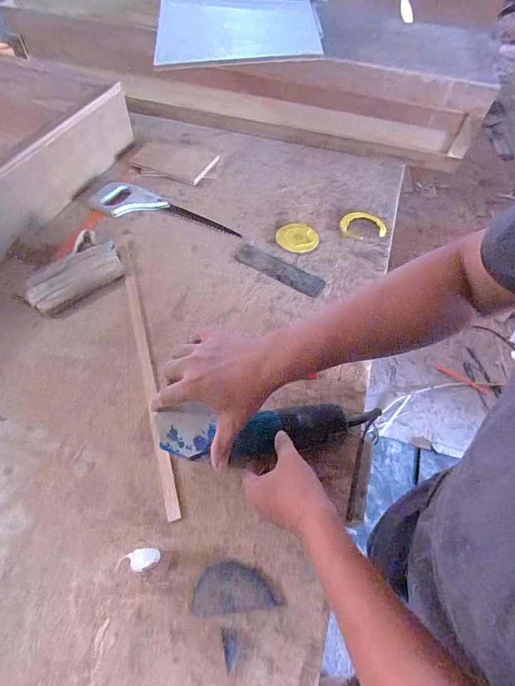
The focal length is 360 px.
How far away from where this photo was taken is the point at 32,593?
0.42 metres

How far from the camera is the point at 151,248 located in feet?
2.53

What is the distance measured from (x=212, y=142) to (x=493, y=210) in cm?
178.9

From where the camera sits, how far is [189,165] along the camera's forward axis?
3.113ft

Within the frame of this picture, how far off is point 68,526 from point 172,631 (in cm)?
18.9

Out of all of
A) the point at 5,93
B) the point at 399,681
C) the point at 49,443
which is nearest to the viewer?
the point at 399,681

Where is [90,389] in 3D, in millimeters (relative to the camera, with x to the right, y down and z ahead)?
(-280, 78, 587)

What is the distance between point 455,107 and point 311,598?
1.08 m

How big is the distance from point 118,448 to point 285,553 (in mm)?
282

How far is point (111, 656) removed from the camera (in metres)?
0.40

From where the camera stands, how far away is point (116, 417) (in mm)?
561

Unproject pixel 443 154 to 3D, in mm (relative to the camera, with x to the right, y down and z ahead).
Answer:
(492, -500, 977)

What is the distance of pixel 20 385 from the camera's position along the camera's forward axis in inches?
22.96

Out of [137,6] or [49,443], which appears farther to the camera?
[137,6]

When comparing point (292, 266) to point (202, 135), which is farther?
point (202, 135)

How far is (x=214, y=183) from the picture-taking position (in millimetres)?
918

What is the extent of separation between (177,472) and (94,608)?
0.18 meters

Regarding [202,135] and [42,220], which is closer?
[42,220]

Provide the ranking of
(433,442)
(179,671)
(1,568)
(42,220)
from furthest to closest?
(433,442) > (42,220) > (1,568) > (179,671)

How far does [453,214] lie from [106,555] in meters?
2.35

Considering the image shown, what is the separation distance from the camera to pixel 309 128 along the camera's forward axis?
995 mm

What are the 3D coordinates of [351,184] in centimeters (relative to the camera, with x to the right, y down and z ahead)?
(24.2, -41.3, 94.6)

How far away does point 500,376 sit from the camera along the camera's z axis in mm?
1576
